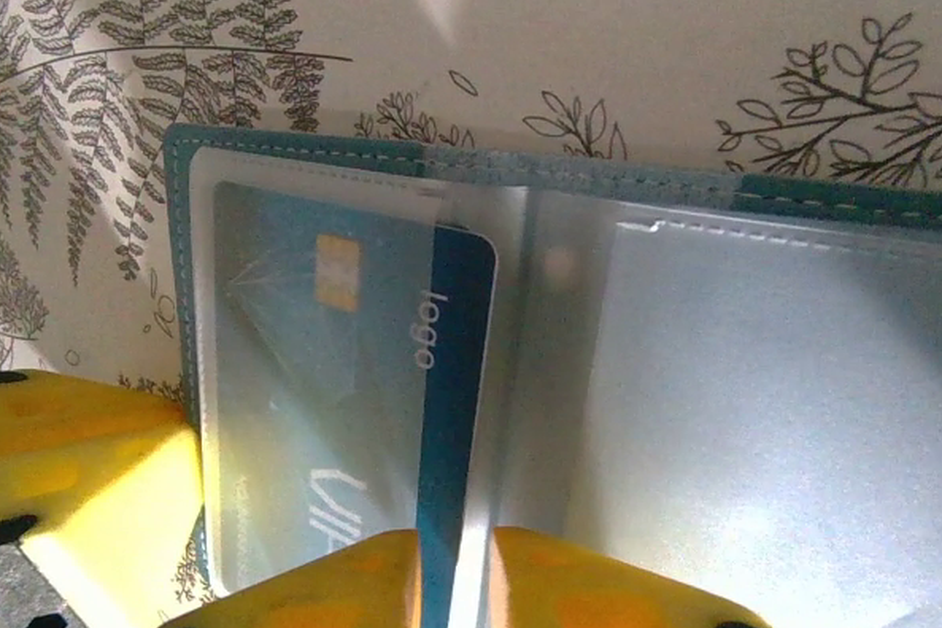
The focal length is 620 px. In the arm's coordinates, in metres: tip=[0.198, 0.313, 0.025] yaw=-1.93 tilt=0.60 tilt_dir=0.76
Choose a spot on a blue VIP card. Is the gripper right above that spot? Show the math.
Blue VIP card: pixel (353, 312)
Where the gripper would land: (462, 553)
Gap right in the picture ~ -0.017 m
Gap up in the picture ~ 0.036 m
Picture right, in the arm's axes = (cos(yaw), sin(yaw)) = (cos(-1.93), sin(-1.93)) = (-0.352, -0.936)
Picture up, in the arm's axes = (-sin(yaw), cos(yaw)) = (0.936, -0.352)
Move = gap right * picture right + gap up * picture up = -0.017 * (-0.352, -0.936) + 0.036 * (0.936, -0.352) = (0.040, 0.003) m
New position = tip + move = (0.198, 0.313) + (0.040, 0.003) = (0.238, 0.316) m
Distance to move = sqrt(0.040**2 + 0.003**2) = 0.040 m
Lined up (within 0.02 m)? 0.040 >= 0.02, so no
